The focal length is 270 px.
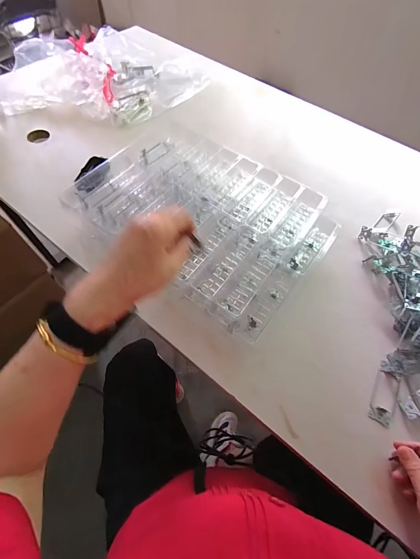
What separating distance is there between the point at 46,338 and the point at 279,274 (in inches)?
15.52

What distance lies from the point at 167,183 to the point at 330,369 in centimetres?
49.0

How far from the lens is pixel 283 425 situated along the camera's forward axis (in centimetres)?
42.5

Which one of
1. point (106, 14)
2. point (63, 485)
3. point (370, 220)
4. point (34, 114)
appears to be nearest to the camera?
point (370, 220)

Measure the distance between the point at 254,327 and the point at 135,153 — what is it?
453mm

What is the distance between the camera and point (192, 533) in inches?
9.84

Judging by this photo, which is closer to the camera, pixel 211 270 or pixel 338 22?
pixel 211 270

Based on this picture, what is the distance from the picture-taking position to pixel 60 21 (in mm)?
1905

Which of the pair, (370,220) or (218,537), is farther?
(370,220)

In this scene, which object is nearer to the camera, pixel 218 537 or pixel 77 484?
pixel 218 537

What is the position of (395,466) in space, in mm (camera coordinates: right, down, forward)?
(274, 276, 396)

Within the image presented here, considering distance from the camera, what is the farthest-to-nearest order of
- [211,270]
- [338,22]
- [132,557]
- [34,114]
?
[338,22] → [34,114] → [211,270] → [132,557]

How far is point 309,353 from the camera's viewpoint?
491mm

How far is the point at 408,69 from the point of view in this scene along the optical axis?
4.376ft

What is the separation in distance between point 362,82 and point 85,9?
2016 mm

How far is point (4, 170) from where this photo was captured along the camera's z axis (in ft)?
2.136

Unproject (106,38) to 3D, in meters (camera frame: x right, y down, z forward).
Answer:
(-0.345, -0.803, 0.883)

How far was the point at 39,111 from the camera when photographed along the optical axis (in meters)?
0.776

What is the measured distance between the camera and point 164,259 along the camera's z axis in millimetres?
276

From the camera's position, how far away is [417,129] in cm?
144.9

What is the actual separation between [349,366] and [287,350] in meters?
0.112

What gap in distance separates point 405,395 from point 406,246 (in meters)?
0.302

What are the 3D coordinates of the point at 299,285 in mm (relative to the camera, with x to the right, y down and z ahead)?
(174, 12, 516)
